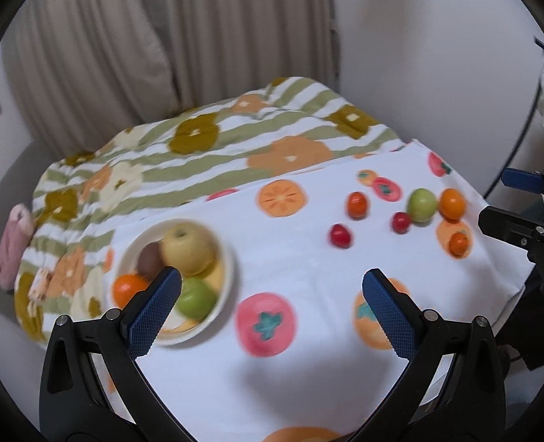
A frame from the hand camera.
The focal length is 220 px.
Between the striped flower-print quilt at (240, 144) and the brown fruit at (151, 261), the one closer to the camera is the brown fruit.
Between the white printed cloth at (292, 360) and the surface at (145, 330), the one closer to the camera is the surface at (145, 330).
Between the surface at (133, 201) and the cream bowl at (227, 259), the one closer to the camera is the cream bowl at (227, 259).
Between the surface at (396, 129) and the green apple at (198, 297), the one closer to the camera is the green apple at (198, 297).
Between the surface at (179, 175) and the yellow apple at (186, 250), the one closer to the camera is the yellow apple at (186, 250).
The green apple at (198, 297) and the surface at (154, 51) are 109.9 centimeters apart.
